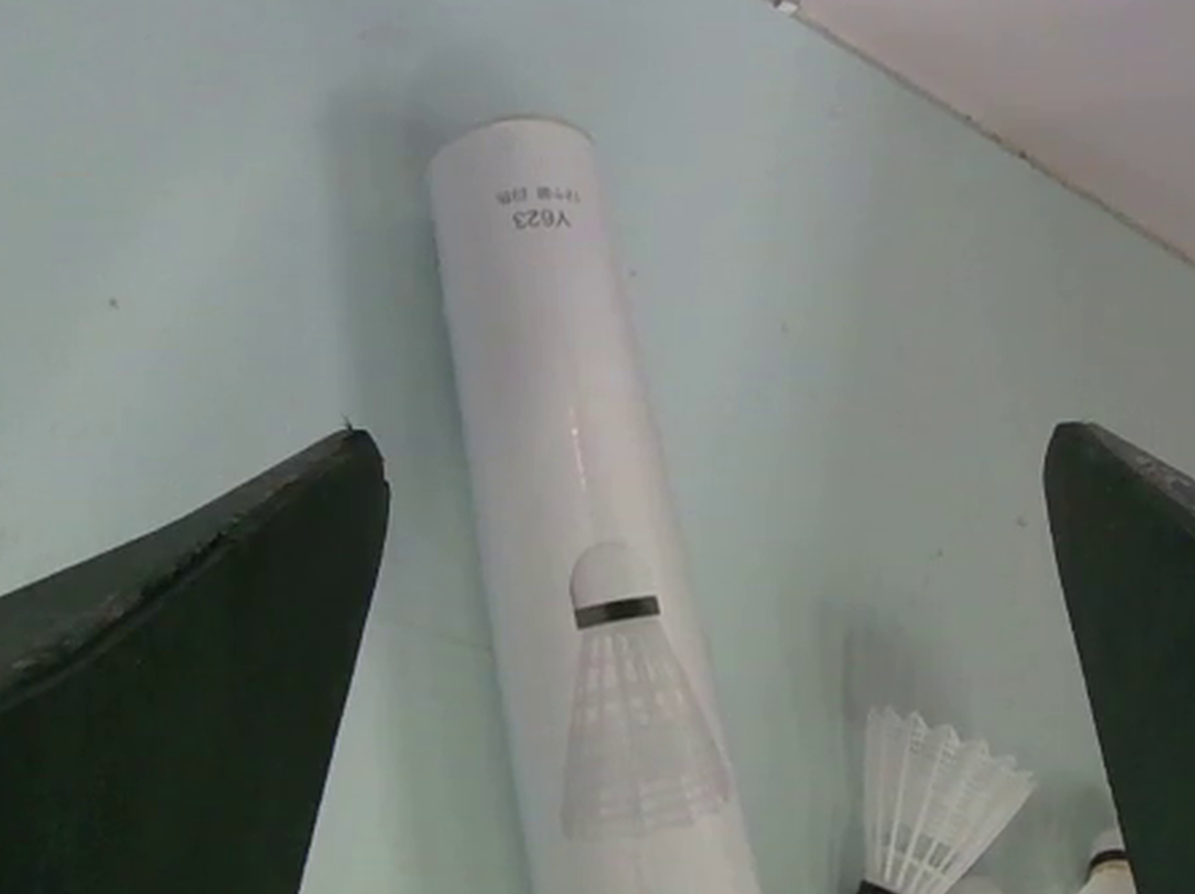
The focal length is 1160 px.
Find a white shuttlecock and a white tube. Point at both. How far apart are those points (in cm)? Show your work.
White shuttlecock: pixel (648, 777), depth ≈ 32.4 cm
White tube: pixel (648, 889), depth ≈ 31.1 cm
Difference in the image plane ≈ 2.6 cm
Depth difference = 32.4 - 31.1 = 1.3 cm
Total distance = sqrt(difference in the image plane^2 + depth difference^2) = sqrt(2.6^2 + 1.3^2) = 2.9 cm
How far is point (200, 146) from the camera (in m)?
0.419
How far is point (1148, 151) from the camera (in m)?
0.699
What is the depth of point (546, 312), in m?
0.385
